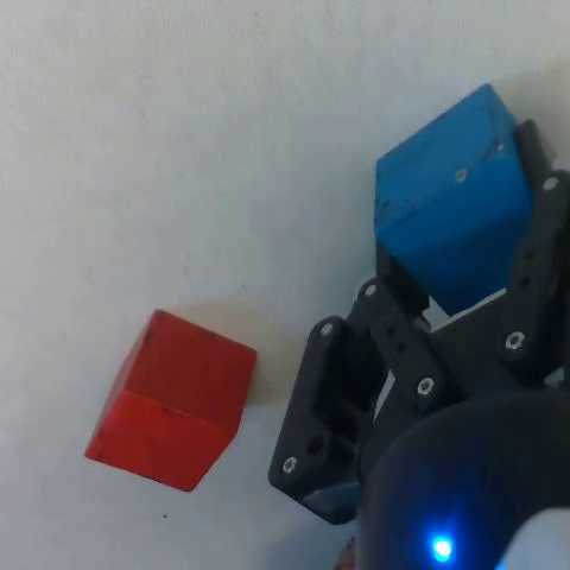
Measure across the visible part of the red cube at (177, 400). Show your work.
True span: about 6.7 cm
Edges: (146, 476), (207, 331)
Span in the image = sqrt((207 - 146)^2 + (476 - 331)^2) = 157 px
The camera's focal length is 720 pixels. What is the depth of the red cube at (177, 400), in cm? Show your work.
Distance from the camera = focal length * true span / span in the image = 720 * 6.7 / 157 = 30.7 cm
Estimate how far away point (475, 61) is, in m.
0.243
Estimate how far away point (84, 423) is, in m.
0.368
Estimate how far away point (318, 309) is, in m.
0.316
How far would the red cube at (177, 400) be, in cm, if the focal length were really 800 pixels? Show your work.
Distance from the camera = focal length * true span / span in the image = 800 * 6.7 / 157 = 34.1 cm
